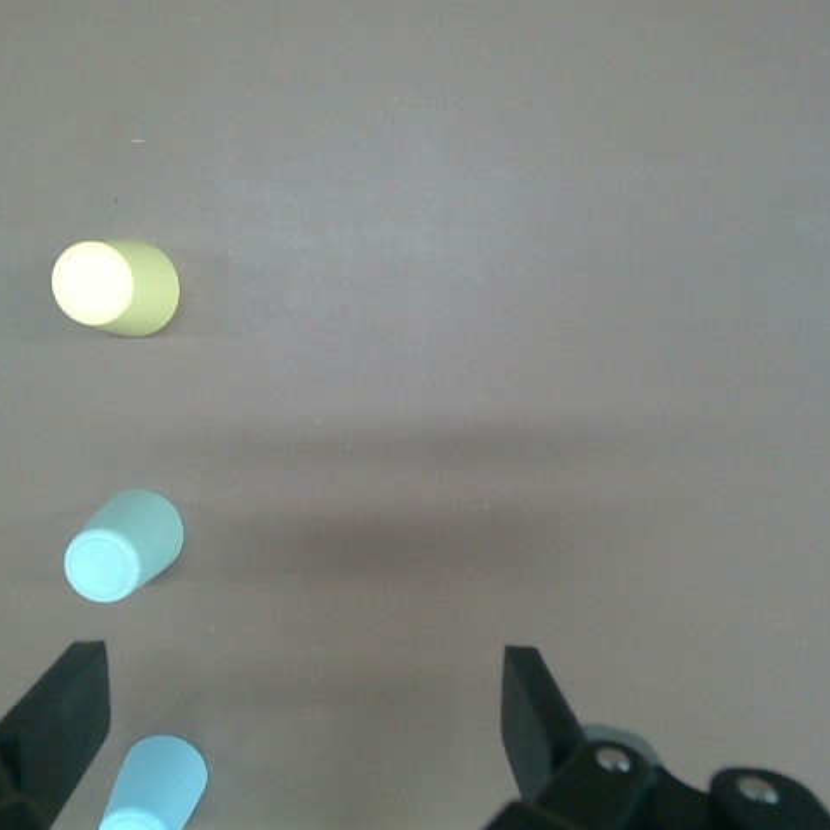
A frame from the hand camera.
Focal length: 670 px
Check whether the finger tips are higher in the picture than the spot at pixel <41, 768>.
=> Yes.
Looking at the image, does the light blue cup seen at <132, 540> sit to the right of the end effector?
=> No.
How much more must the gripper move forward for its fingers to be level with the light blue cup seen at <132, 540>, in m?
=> 0.317 meters.
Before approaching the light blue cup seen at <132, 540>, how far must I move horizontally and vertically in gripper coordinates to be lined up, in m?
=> 0.150 meters left / 0.066 meters down.
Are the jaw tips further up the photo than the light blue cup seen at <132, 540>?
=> No.
